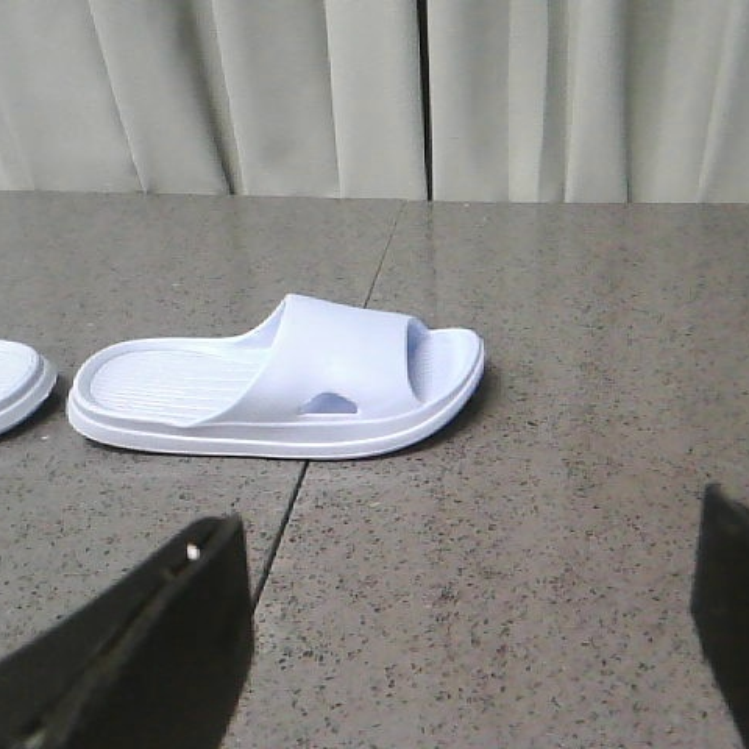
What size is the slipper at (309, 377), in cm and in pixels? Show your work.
Physical size ≈ 22.8 cm
Edge pixels: (81, 368), (475, 384)
Apparent size = √((475 − 81)² + (384 − 368)²) = 394 px
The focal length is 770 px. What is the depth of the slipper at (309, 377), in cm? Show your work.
Depth = focal length × physical size ÷ apparent size = 770 × 22.8 ÷ 394 = 44.6 cm
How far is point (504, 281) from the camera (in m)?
0.61
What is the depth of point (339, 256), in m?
0.65
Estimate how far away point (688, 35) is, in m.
0.68
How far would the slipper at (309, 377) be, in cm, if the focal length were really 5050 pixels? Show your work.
Depth = focal length × physical size ÷ apparent size = 5050 × 22.8 ÷ 394 = 292.2 cm
